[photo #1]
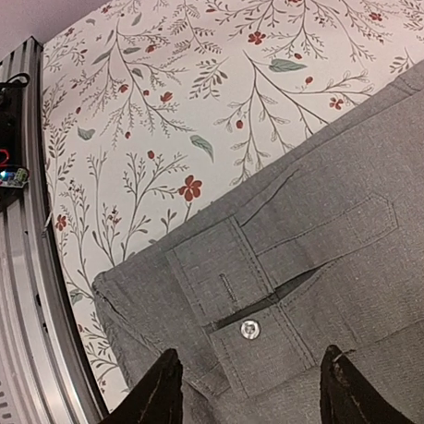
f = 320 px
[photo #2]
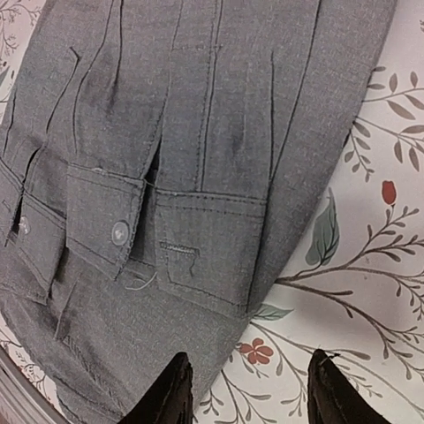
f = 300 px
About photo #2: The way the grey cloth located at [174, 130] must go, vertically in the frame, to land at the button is down.
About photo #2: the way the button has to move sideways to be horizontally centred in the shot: right.
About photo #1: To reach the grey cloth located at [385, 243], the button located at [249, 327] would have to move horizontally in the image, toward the right.
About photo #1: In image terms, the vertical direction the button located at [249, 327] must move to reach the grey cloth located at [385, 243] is up.
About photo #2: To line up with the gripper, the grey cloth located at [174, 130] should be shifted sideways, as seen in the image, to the right.
